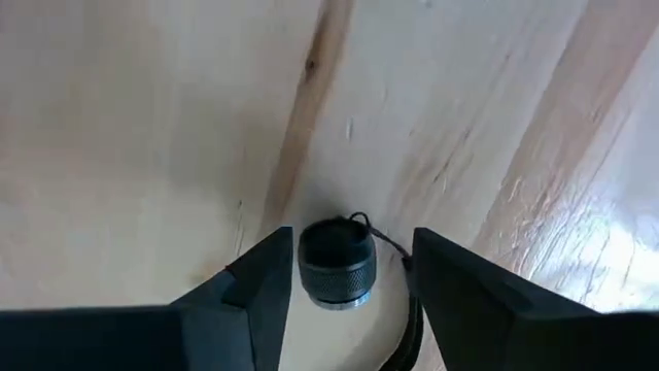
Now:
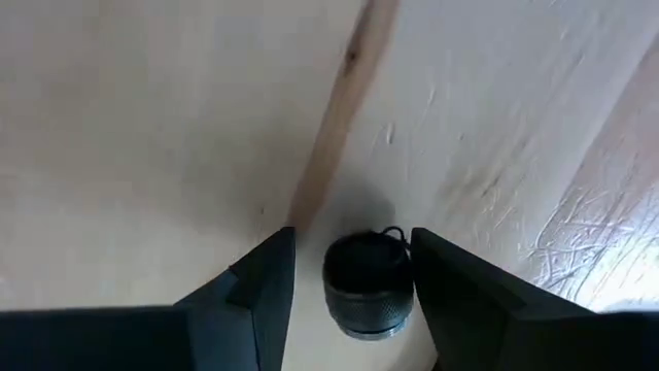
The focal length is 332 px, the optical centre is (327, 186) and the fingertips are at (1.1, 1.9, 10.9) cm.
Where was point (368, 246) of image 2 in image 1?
[338, 230]
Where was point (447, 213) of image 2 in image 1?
[405, 197]
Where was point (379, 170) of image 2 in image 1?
[342, 161]
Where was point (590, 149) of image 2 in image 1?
[524, 137]
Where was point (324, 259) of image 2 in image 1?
[299, 241]
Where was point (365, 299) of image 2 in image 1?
[330, 272]
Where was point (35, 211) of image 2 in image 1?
[34, 214]
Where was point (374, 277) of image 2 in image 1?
[342, 255]
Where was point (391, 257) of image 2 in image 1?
[358, 238]
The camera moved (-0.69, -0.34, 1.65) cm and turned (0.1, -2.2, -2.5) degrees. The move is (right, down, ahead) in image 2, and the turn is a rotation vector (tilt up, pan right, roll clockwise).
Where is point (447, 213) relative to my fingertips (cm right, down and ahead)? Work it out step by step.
In image 1: (405, 197)
Lens distortion: small
Corrected for the turn = (405, 197) rotated by (-0.1, 2.2, 2.5) degrees = (418, 201)
Shift in x = 418 − 447 = -29 px
Pixels from centre = 418 − 327 = 91 px
Depth = (focal length × move right − pixels from centre × move ahead) / shift = (332 × (-0.69) − 91 × 1.65) / (-29) = (-229.08 − 150.15) / (-29) = -379.23 / (-29) = 13.1 cm
Right of the camera = (x − centre x) × depth / focal length = (447 − 327) × 13.1 / 332 = 4.7 cm
Down from the camera = (y − centre y) × depth / focal length = (213 − 186) × 13.1 / 332 = 1.1 cm
From the fingertips = (right, down, depth) − fingertips = (4.7, 1.1, 13.1) − (1.1, 1.9, 10.9) = (3.6, -0.8, 2.2) cm
Between the fingers? no
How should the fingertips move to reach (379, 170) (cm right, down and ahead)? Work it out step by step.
In image 1: (342, 161)
Lens distortion: small
Corrected for the turn = (342, 161) rotated by (-0.1, 2.2, 2.5) degrees = (356, 162)
Shift in x = 356 − 379 = -23 px
Pixels from centre = 356 − 327 = 29 px
Depth = (focal length × move right − pixels from centre × move ahead) / shift = (332 × (-0.69) − 29 × 1.65) / (-23) = (-229.08 − 47.85) / (-23) = -276.93 / (-23) = 12.0 cm
Right of the camera = (x − centre x) × depth / focal length = (379 − 327) × 12.0 / 332 = 1.9 cm
Down from the camera = (y − centre y) × depth / focal length = (170 − 186) × 12.0 / 332 = -0.6 cm
From the fingertips = (right, down, depth) − fingertips = (1.9, -0.6, 12.0) − (1.1, 1.9, 10.9) = (0.8, -2.5, 1.1) cm
Between the fingers? no
